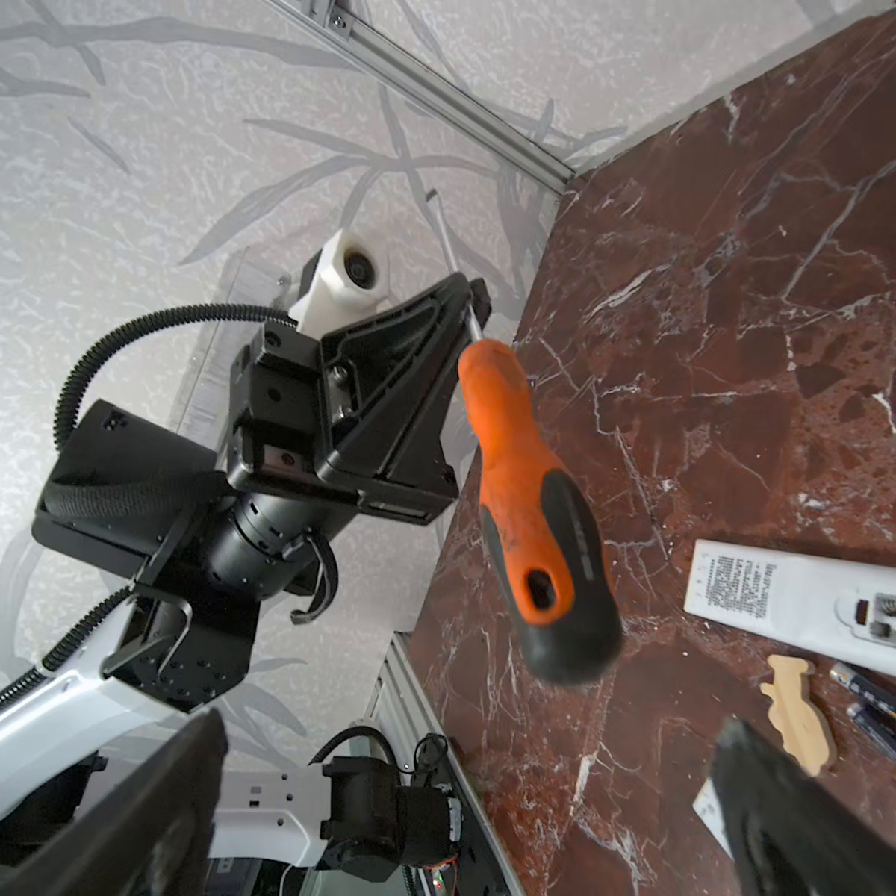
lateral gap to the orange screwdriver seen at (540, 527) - 20 millimetres right
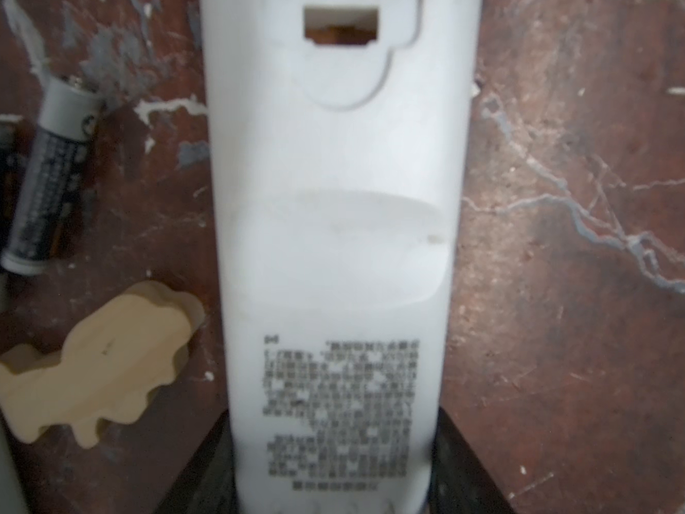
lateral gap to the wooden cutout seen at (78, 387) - 63 millimetres left
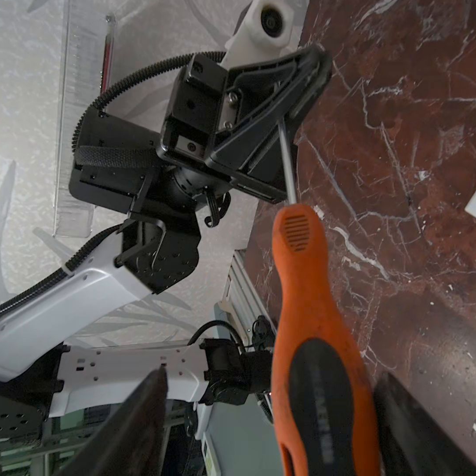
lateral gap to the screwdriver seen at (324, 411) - 15 millimetres right
